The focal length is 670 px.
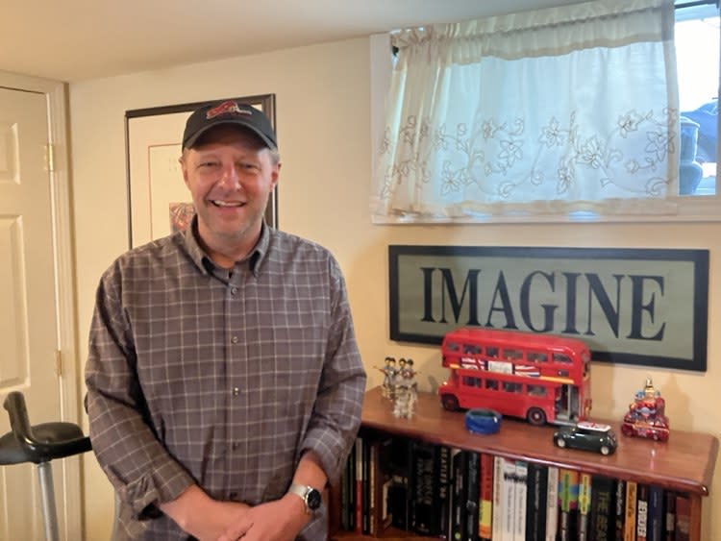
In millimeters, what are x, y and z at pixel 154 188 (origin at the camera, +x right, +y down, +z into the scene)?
(-780, -309, 2543)

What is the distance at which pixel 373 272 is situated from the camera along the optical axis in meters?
2.11

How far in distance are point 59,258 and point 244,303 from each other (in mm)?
1703

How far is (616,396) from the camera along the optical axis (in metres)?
1.74

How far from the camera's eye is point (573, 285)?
5.80ft

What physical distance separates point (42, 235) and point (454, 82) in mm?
1804

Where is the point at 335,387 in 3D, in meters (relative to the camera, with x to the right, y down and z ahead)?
(-0.05, 0.26, 1.50)

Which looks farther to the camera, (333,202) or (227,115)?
(333,202)

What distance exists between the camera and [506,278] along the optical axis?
1.86 m

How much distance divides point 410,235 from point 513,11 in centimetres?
68

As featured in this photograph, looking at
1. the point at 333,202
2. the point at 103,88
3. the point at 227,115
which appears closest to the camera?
the point at 227,115

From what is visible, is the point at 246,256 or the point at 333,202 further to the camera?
the point at 333,202

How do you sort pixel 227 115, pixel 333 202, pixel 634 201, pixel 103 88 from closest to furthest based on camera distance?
pixel 227 115
pixel 634 201
pixel 333 202
pixel 103 88

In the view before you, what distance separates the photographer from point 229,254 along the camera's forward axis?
1434mm

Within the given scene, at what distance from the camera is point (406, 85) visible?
6.39 ft

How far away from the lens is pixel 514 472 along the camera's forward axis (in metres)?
1.55

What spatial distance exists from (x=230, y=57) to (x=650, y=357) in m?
1.64

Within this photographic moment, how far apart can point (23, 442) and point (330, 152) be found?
120 centimetres

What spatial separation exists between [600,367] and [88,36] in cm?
175

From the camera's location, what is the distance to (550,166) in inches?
68.8

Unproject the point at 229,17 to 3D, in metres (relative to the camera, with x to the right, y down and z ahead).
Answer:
(-0.36, -0.69, 1.85)

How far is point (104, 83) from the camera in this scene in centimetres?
265

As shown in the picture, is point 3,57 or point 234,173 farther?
point 3,57
